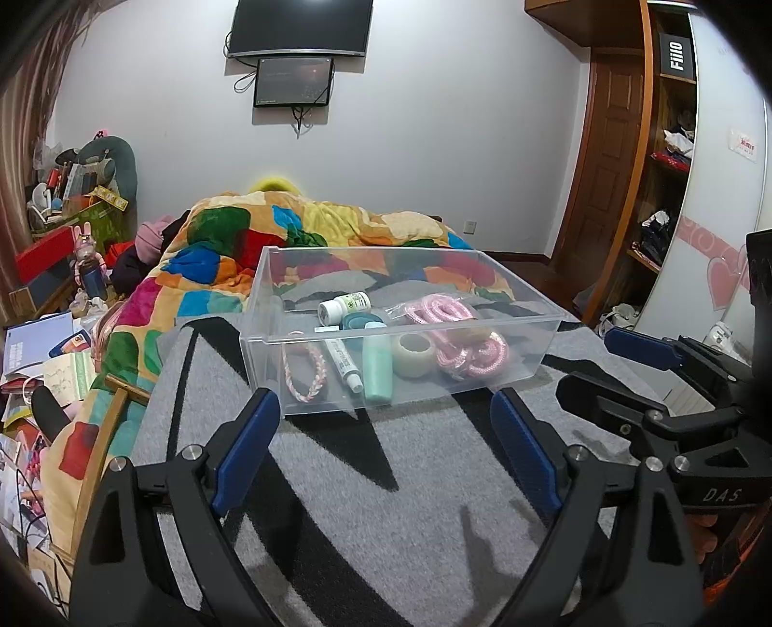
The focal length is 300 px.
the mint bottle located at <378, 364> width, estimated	2.1cm
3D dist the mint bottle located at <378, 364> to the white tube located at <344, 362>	2.3cm
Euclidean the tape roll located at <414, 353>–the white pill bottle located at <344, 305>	11.6cm
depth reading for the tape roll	19.6cm
